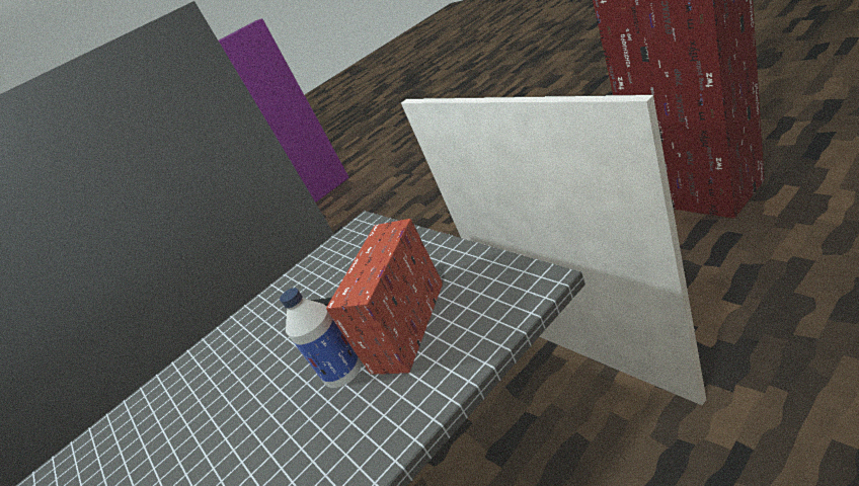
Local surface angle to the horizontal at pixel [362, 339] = 90°
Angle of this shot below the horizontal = 31°
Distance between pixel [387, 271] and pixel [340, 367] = 17 centimetres
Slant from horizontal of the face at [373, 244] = 0°
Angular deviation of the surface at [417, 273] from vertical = 0°
